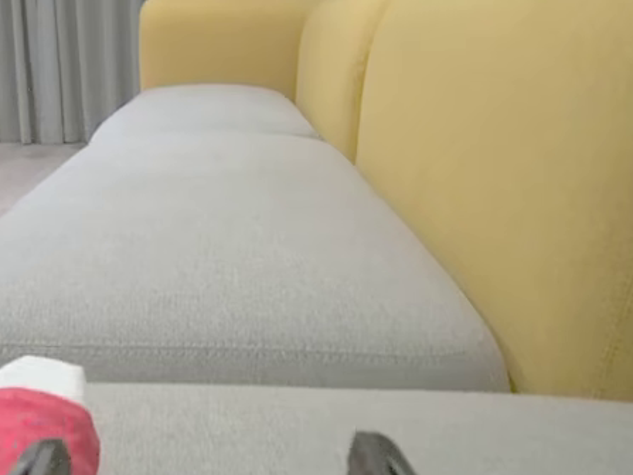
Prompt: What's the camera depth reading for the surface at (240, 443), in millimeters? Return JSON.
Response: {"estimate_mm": 338}

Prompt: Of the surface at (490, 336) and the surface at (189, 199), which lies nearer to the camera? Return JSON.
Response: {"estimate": "surface at (490, 336)"}

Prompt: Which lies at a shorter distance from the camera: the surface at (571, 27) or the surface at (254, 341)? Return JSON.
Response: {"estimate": "surface at (254, 341)"}

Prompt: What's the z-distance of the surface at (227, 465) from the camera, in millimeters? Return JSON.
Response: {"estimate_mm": 312}

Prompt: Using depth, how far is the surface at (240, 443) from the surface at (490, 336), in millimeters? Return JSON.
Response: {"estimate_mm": 364}

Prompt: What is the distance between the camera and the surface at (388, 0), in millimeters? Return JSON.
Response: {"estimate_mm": 1562}

